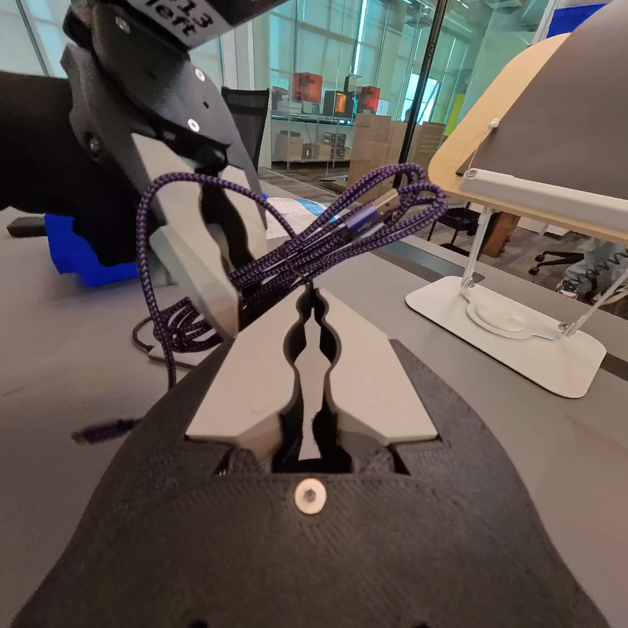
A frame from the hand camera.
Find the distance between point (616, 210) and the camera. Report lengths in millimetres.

223 millimetres.

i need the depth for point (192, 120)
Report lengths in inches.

5.4 inches.

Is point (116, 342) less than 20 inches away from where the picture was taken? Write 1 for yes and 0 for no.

1

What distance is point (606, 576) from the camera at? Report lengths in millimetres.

166 millimetres.

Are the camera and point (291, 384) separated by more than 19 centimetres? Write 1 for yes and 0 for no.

0

